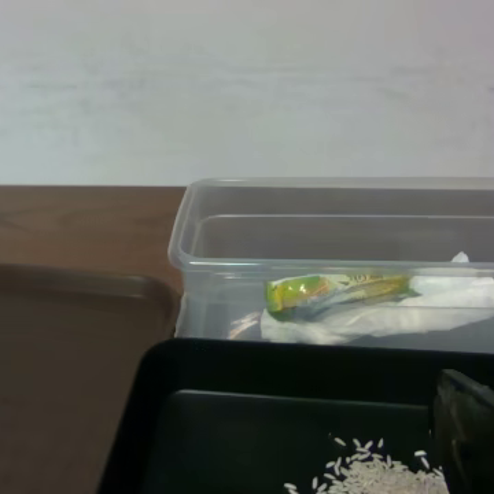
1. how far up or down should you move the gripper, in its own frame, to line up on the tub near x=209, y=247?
down 9.4 centimeters
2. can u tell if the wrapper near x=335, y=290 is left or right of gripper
right
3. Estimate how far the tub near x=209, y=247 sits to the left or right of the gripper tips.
right 0.2 centimeters
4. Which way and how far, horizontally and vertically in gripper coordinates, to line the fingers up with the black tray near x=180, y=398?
left 1.8 centimeters / down 15.1 centimeters
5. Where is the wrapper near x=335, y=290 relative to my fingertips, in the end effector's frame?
right 9.6 centimeters / down 9.7 centimeters / forward 21.7 centimeters
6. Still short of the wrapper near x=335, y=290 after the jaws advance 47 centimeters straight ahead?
nope
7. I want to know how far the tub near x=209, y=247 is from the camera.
about 39.3 centimeters
